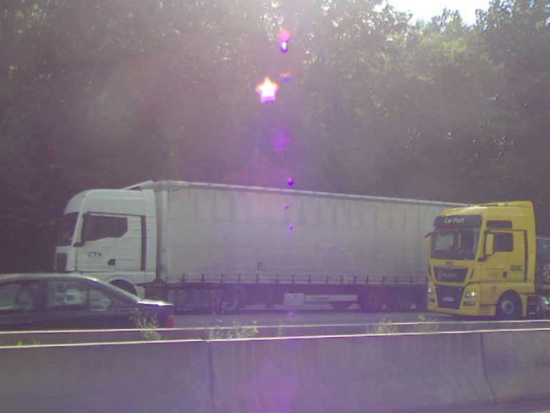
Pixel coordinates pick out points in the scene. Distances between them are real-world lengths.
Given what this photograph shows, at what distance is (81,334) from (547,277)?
63.6 ft

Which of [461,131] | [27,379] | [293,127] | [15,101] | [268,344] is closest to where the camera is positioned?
[27,379]

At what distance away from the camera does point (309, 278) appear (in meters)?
23.9

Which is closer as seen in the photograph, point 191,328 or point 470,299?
point 191,328

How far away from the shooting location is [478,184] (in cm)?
5085

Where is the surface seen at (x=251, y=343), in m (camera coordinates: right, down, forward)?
(-0.22, 1.28, 6.67)

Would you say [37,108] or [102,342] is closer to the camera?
[102,342]

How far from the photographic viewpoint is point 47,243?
3624 centimetres

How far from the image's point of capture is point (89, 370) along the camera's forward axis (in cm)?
589

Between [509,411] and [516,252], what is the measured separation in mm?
16097

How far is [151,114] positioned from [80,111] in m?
3.99

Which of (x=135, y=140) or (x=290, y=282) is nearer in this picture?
(x=290, y=282)

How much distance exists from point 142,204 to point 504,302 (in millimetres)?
11822

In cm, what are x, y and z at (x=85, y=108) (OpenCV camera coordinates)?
(-1000, -486, 3764)

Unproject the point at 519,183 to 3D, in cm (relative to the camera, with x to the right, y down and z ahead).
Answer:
(2242, -196, 6404)

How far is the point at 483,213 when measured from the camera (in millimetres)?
23460

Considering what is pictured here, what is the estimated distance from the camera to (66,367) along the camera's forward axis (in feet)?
18.9

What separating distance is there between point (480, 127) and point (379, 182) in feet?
49.6

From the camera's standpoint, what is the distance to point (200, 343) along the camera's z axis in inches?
253

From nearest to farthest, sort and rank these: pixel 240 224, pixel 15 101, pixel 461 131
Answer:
pixel 240 224, pixel 15 101, pixel 461 131

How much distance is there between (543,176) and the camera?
57982mm

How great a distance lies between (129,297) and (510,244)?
15.5 m

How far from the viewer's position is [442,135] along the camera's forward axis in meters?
50.7
